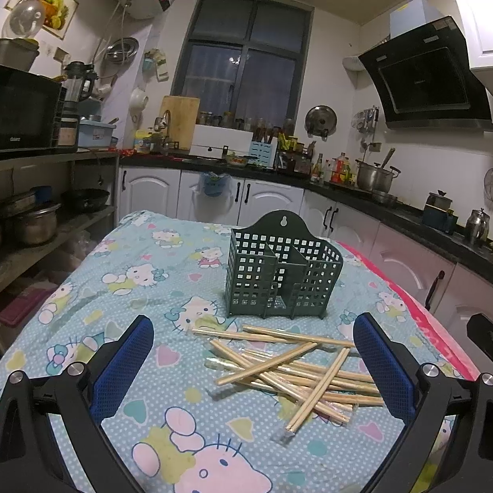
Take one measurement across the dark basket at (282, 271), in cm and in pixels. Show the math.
Real size ≈ 17.6 cm
Edge pixels: (282, 315), (286, 210)
Apparent size = √((286 - 282)² + (315 - 210)²) = 105 px
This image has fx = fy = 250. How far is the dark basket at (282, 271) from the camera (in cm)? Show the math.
Distance from the camera = focal length · real size / apparent size = 250 · 17.6 / 105 = 41.9 cm
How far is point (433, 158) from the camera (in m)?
1.06
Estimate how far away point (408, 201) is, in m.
1.29
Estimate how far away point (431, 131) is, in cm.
104.8
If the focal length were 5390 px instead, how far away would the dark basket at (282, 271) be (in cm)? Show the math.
Distance from the camera = focal length · real size / apparent size = 5390 · 17.6 / 105 = 903.5 cm
